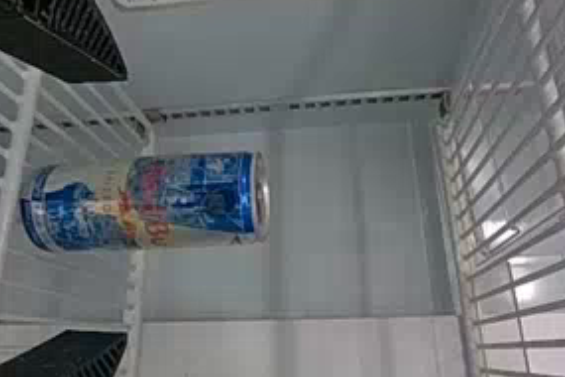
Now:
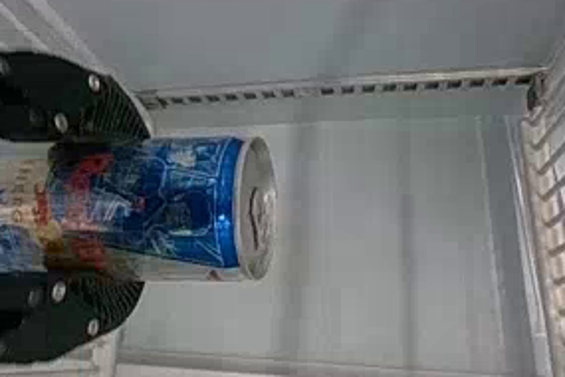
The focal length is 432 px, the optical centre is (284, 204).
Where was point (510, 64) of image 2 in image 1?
[427, 84]
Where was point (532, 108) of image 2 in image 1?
[443, 115]
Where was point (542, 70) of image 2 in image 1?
[448, 88]
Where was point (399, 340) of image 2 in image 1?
[356, 289]
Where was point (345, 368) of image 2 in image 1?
[318, 312]
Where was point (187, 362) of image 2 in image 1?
[196, 318]
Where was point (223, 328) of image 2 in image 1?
[222, 290]
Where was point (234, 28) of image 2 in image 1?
[226, 63]
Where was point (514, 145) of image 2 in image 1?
[433, 142]
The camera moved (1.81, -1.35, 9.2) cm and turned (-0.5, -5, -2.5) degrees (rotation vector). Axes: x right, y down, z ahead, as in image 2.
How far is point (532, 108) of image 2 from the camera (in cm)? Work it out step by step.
Match in image 1: (443, 115)
Lens distortion: small
With the camera's turn undone = (443, 115) rotated by (0.5, 5, 2.5) degrees = (492, 116)
Shift in x = 492 - 532 = -40 px
Pixels from centre = 492 - 284 = 208 px
Depth = (focal length * move right - pixels from centre * move ahead) / shift = (432 * 1.81 - 208 * 9.2) / (-40) = (781.92 - 1913.6) / (-40) = -1131.68 / (-40) = 28.3 cm
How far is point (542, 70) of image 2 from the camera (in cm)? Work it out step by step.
Match in image 1: (448, 88)
Lens distortion: small
With the camera's turn undone = (448, 88) rotated by (0.5, 5, 2.5) degrees = (498, 88)
Shift in x = 498 - 542 = -44 px
Pixels from centre = 498 - 284 = 214 px
Depth = (focal length * move right - pixels from centre * move ahead) / shift = (432 * 1.81 - 214 * 9.2) / (-44) = (781.92 - 1968.8) / (-44) = -1186.88 / (-44) = 27.0 cm
